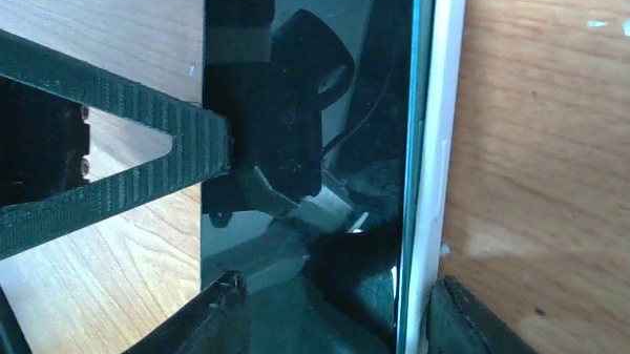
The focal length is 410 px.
What's the depth of the phone seen at x=320, y=15 in this frame?
0.098 m
Q: in the gripper frame, how should the end effector translate to align with the phone seen at x=320, y=15?
left by 0.005 m and up by 0.056 m
